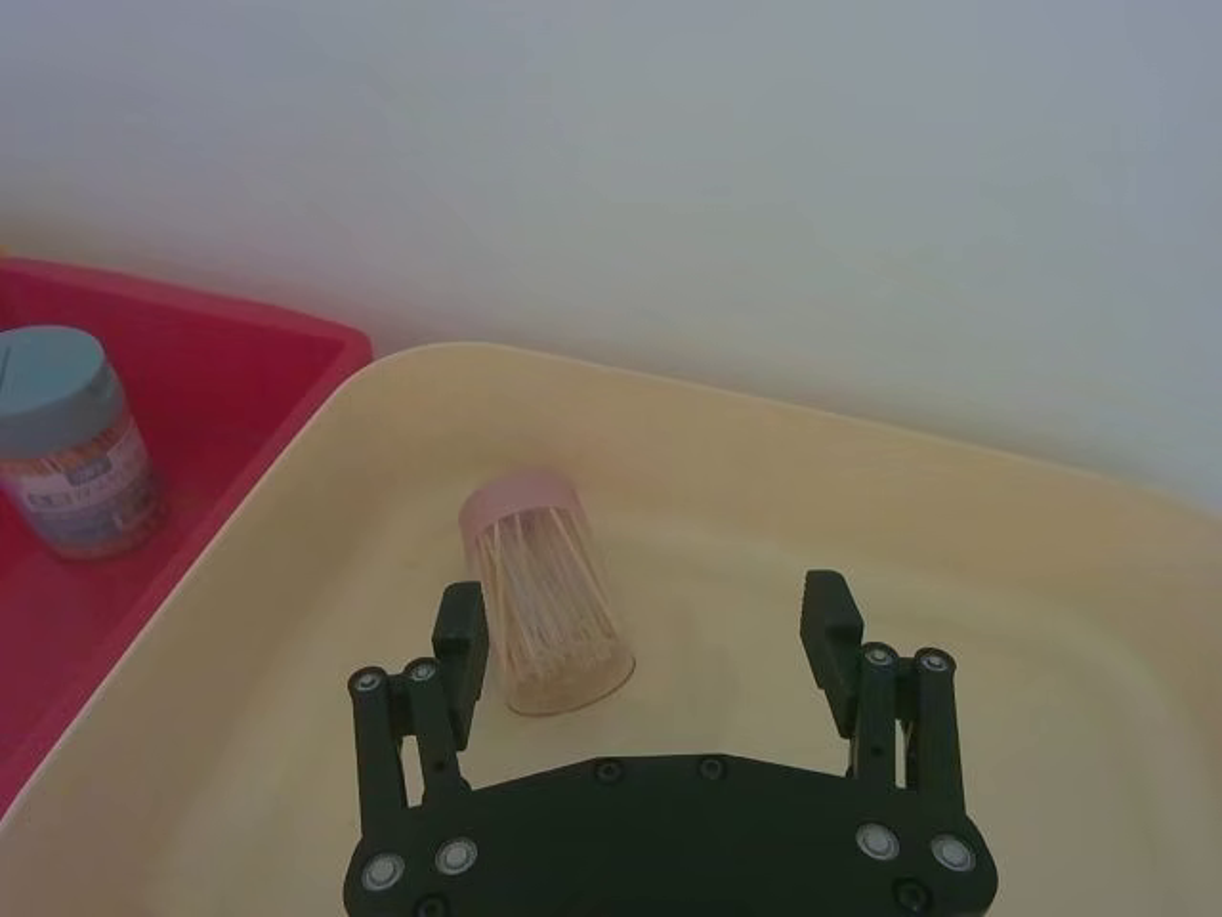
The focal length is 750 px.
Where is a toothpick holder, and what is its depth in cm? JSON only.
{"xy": [547, 621], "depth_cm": 25.8}
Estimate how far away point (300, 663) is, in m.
0.27
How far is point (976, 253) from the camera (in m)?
0.27
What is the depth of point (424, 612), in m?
0.30
